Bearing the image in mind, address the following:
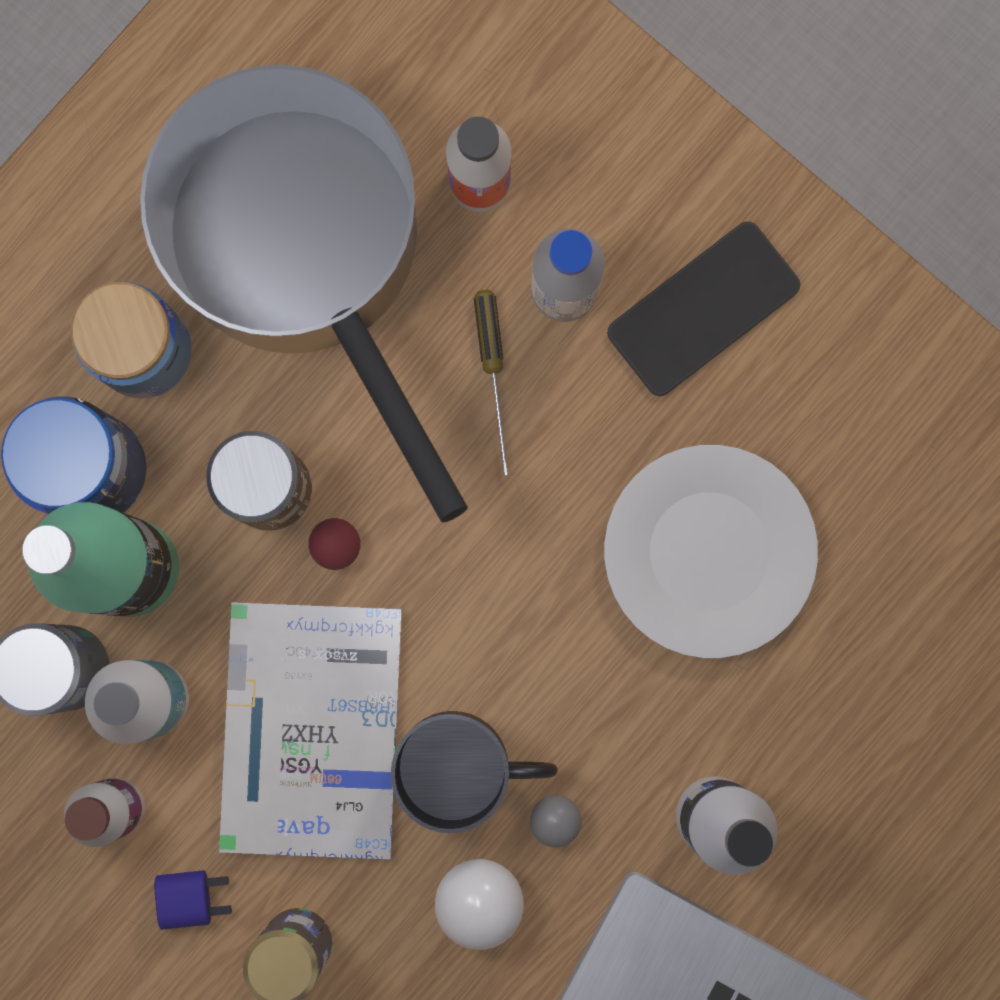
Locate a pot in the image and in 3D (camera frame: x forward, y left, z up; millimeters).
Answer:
(293, 228), at (1645, 161, 212)

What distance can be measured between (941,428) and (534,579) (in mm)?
338

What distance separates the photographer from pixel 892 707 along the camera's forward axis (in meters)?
1.622

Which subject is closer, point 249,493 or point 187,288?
point 249,493

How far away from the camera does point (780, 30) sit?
102.47 inches

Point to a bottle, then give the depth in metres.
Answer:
[136, 700], 1.478 metres

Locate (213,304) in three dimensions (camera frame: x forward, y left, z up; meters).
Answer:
(1.640, 0.223, 0.152)

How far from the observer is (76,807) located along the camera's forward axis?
1.502 meters

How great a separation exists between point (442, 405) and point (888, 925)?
0.526 m

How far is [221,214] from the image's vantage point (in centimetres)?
164.5

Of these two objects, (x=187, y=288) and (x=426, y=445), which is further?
(x=187, y=288)

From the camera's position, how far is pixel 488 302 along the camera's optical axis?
5.343 ft

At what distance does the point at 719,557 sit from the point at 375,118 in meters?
0.424

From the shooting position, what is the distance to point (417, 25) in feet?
5.446

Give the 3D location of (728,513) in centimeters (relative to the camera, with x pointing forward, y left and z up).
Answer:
(162.9, -17.7, -1.0)

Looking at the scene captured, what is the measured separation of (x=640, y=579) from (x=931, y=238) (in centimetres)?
112.0

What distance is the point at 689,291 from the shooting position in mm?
1637

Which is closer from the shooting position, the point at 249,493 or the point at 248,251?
the point at 249,493

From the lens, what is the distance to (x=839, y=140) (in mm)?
2593
